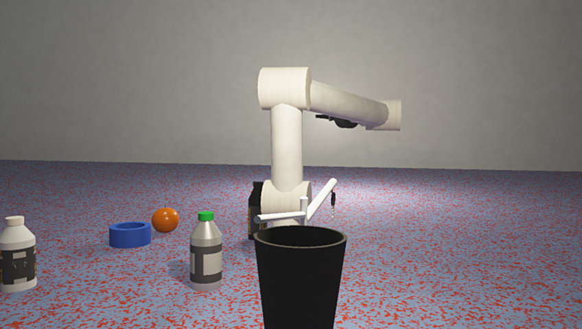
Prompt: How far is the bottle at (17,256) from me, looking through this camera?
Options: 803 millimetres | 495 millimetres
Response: 803 millimetres

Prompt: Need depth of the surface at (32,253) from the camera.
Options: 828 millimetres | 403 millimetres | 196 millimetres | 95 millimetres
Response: 828 millimetres

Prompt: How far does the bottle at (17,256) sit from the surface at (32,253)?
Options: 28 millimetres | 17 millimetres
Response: 28 millimetres

